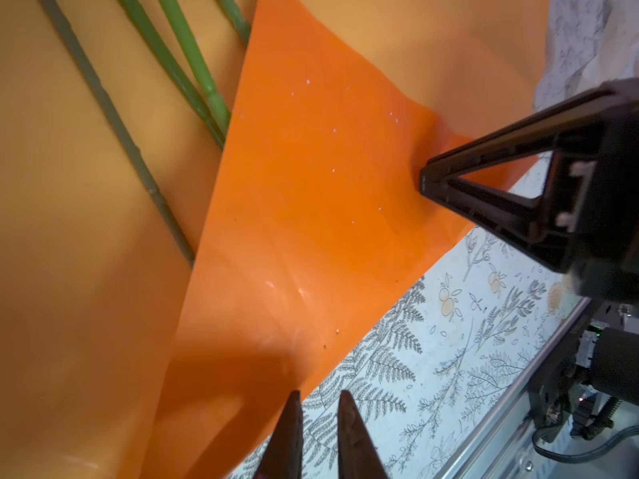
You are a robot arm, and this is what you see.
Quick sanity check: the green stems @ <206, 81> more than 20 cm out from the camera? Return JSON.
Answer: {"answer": false}
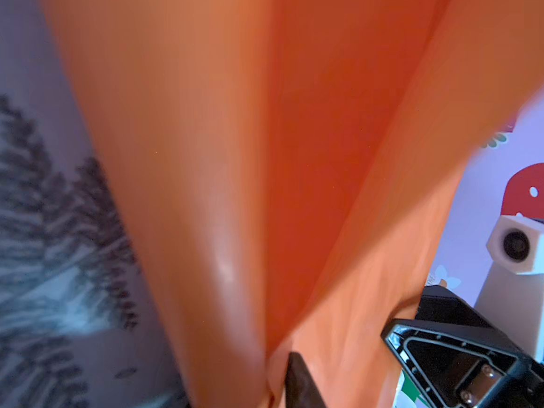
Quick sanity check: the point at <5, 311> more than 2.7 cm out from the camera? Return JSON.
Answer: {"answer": true}
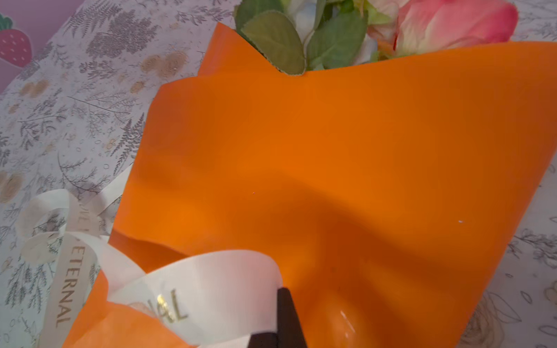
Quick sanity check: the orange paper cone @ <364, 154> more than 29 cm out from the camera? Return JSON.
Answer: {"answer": false}
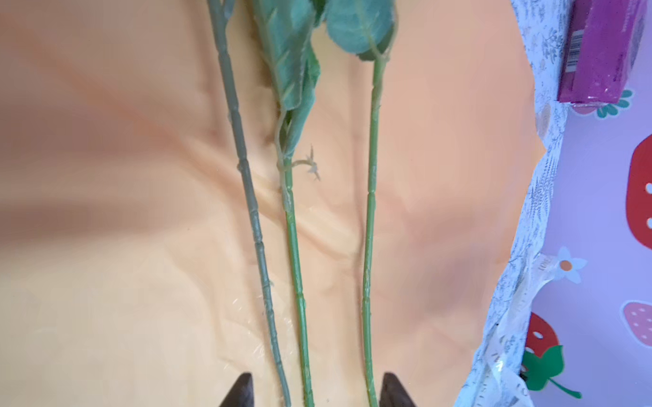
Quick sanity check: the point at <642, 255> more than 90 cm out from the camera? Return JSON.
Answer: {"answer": false}
